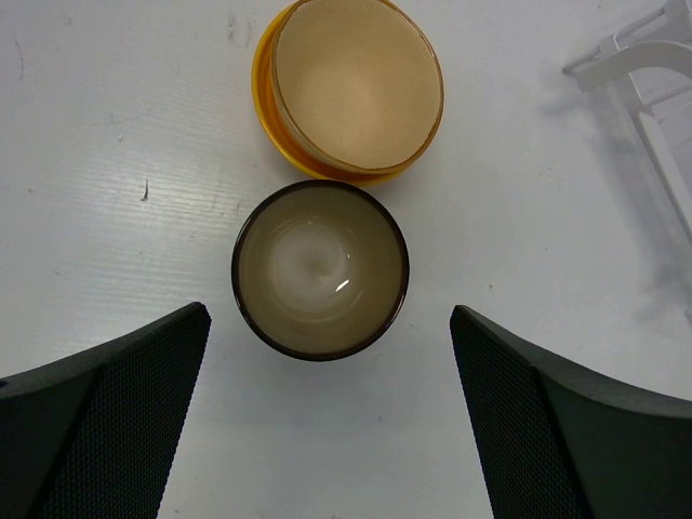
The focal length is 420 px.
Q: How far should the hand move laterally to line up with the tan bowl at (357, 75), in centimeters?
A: My estimate is 1.2 centimeters right.
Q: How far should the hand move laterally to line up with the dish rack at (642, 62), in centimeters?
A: My estimate is 18.9 centimeters right.
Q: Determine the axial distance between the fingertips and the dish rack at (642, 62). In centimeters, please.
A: About 18.2 centimeters along the axis.
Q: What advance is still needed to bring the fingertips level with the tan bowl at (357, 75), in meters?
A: About 0.214 meters, forward only.
